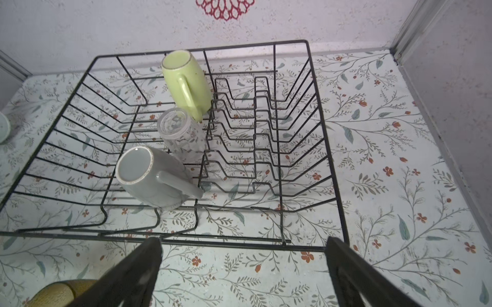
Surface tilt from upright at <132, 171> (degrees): 79
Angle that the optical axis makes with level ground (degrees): 63
